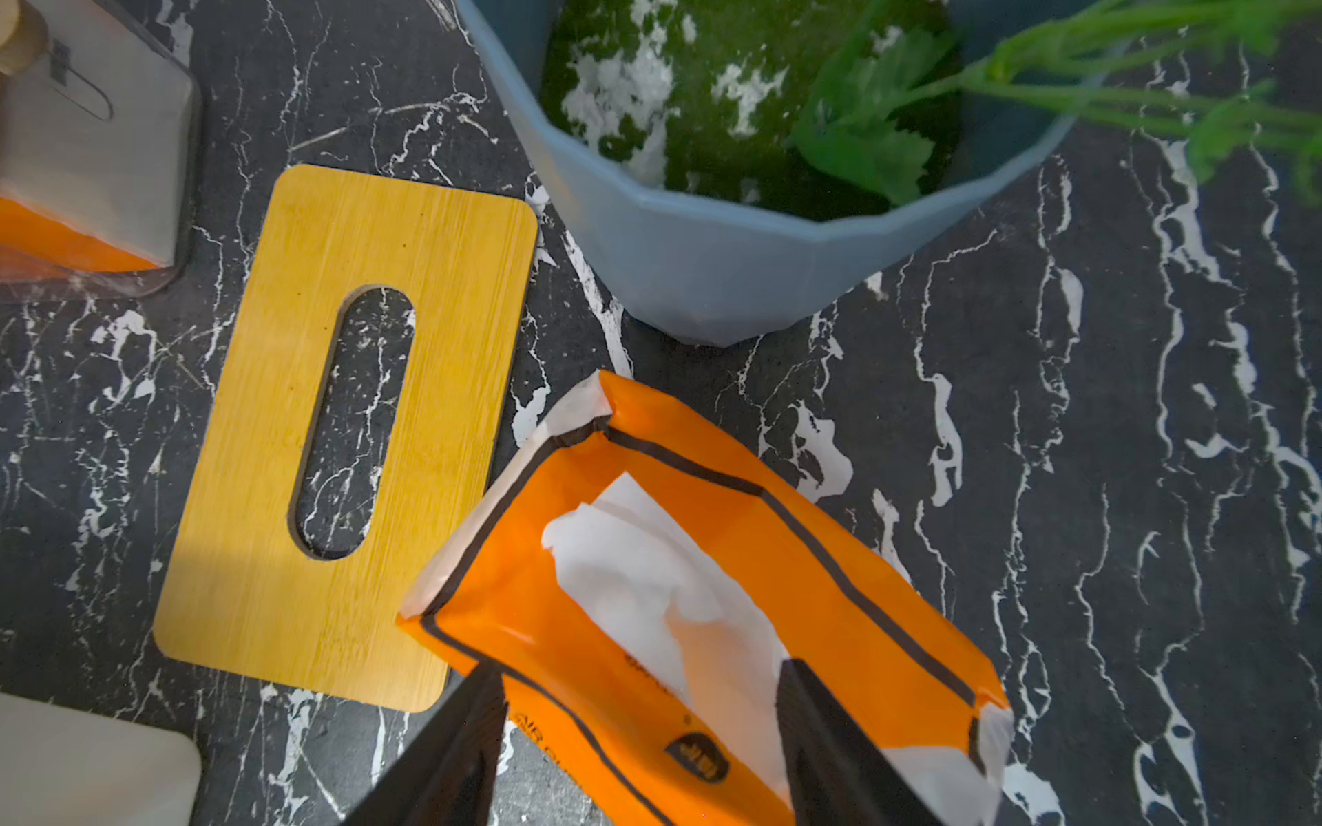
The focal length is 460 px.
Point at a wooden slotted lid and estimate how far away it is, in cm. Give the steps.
Pixel: (249, 500)
Opposite edges: (214, 404), (490, 462)
Size in the image = sqrt((490 - 214)**2 + (462 - 404)**2) = 282 px
True size ~ 12.7 cm
Distance = focal length * true size / size in the image = 460 * 12.7 / 282 = 20.7 cm
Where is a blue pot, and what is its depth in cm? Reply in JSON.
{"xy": [714, 256], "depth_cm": 9.4}
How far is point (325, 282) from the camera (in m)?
0.211
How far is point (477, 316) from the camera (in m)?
0.208
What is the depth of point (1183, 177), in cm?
20.9
